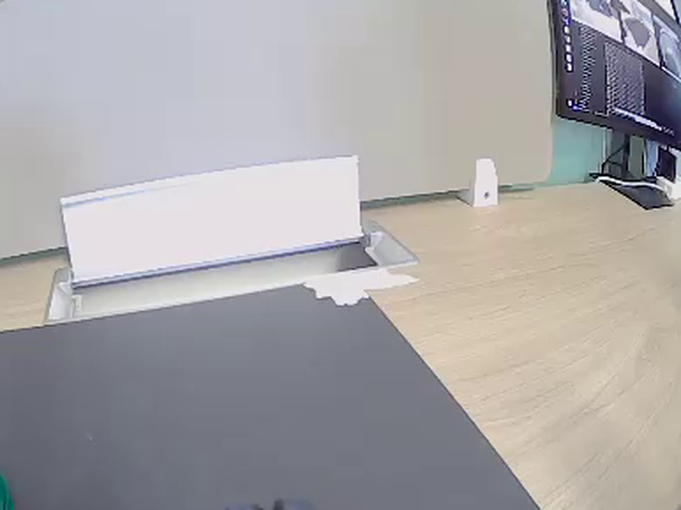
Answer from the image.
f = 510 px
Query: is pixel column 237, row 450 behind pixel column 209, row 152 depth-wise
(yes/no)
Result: no
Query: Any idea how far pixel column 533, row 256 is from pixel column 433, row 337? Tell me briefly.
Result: Close to 196 mm.
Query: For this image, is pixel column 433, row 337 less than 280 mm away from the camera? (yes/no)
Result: no
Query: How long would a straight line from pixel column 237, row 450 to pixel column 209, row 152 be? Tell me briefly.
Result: Around 316 mm, point to point.
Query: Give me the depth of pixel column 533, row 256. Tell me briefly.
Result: Somewhere near 491 mm.
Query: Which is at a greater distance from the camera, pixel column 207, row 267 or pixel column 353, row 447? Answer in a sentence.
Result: Pixel column 207, row 267 is farther.
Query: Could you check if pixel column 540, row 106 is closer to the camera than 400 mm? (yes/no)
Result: no
